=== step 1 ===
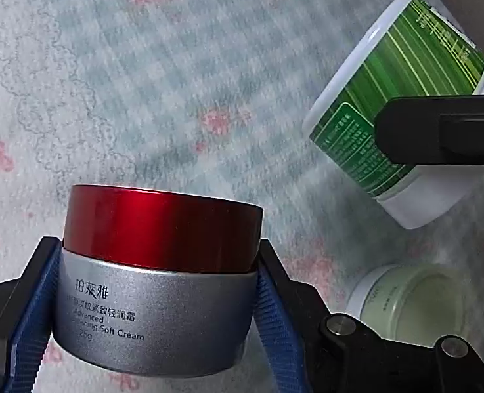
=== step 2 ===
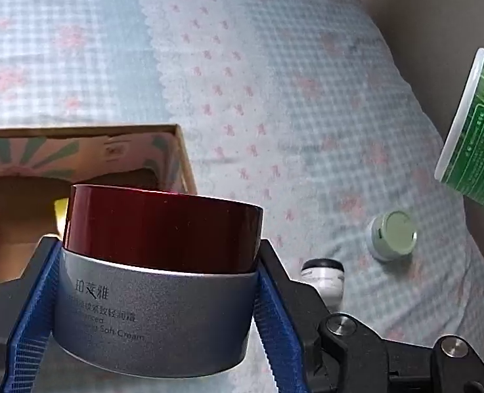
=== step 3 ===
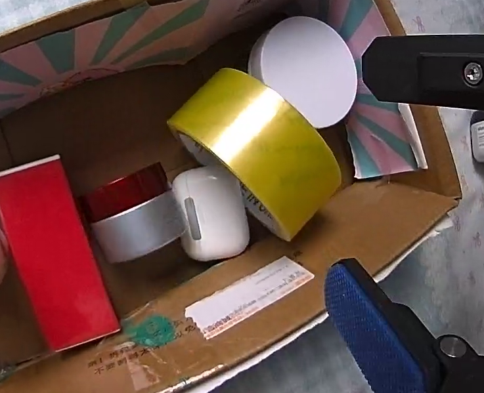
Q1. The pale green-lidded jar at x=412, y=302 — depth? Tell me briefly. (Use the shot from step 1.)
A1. The camera is 20.5cm from the pale green-lidded jar at x=412, y=302.

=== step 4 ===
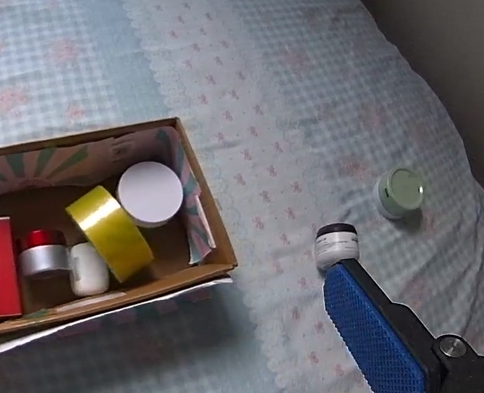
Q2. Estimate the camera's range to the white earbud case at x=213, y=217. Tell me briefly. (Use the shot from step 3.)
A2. Somewhere near 24.7cm.

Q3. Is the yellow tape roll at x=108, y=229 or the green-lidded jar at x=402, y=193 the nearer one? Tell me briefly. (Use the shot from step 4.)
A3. The yellow tape roll is in front.

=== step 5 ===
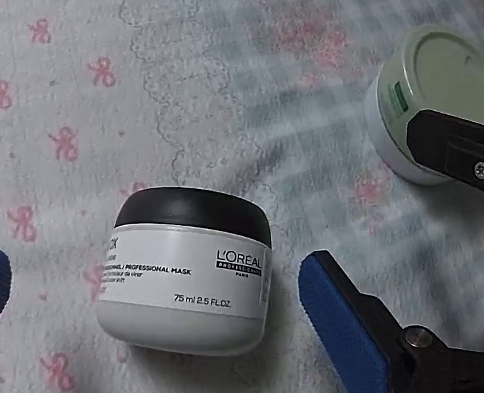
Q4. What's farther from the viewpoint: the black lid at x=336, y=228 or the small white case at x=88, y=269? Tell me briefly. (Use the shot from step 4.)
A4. the black lid

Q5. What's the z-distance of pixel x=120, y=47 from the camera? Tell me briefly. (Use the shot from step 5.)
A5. Somewhere near 17.2cm.

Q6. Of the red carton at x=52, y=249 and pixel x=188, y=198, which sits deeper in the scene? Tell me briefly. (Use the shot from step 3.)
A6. Pixel x=188, y=198 lies farther out.

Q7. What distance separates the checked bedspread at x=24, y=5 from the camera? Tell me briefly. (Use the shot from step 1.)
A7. It's roughly 17.0cm from the lens.

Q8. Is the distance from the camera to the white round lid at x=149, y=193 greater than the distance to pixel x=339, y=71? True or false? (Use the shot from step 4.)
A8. false

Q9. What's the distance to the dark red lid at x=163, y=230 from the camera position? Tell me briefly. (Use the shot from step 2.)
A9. 8.9cm.

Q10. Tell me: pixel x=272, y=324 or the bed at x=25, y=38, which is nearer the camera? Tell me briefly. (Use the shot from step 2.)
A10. Pixel x=272, y=324 sits closer.

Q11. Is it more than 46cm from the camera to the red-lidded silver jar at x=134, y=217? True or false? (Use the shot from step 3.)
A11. false

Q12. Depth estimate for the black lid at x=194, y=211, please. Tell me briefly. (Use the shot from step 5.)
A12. Around 11.8cm.

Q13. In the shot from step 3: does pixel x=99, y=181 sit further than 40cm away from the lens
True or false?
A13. false

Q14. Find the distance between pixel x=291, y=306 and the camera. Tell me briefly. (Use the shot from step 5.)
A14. Looks like 16.0cm.

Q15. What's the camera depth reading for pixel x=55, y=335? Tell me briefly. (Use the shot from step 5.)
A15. It's about 13.5cm away.

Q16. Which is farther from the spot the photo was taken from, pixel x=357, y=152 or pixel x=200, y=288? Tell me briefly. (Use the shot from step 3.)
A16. Probably pixel x=357, y=152.

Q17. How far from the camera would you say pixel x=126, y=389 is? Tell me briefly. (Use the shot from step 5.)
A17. 13.6cm or so.

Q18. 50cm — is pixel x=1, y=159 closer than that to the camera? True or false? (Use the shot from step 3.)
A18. true

